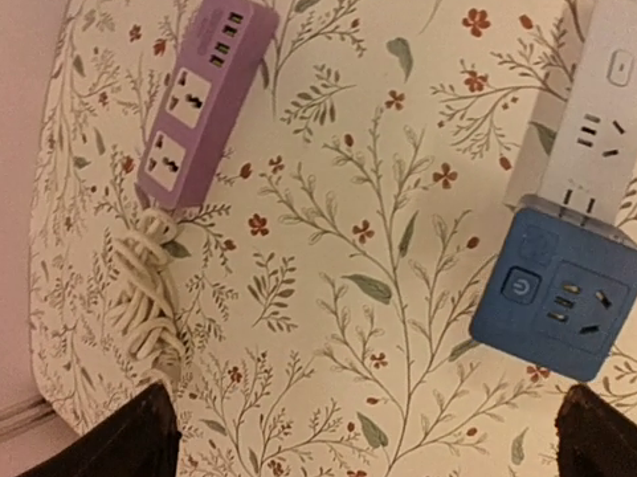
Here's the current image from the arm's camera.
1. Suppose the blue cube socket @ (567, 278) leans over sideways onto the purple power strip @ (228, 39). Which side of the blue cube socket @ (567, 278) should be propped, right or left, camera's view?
Left
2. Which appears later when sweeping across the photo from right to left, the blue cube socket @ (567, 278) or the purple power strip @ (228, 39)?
The purple power strip
